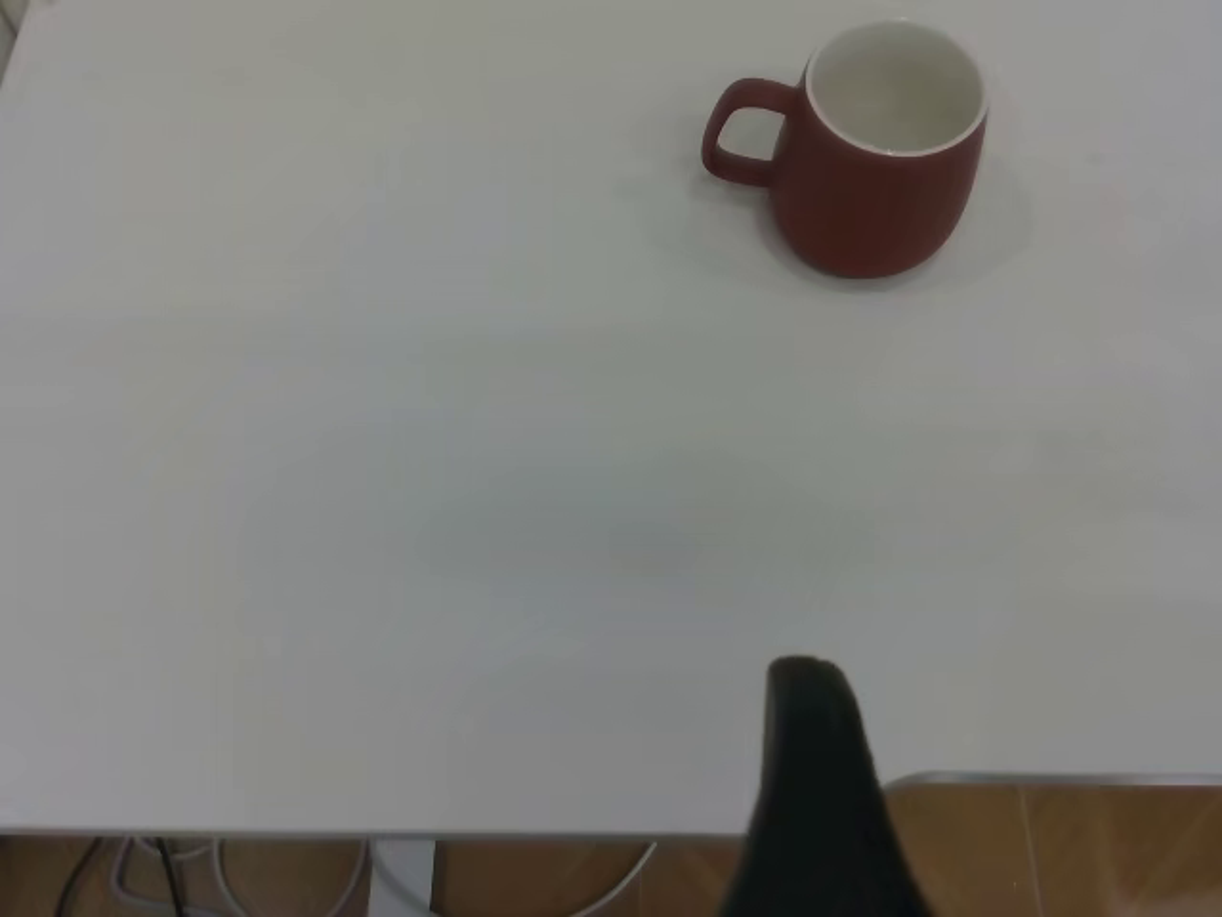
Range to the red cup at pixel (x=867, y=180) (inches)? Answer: The depth is 19.7 in.
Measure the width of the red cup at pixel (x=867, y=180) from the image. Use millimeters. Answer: Maybe 112 mm.
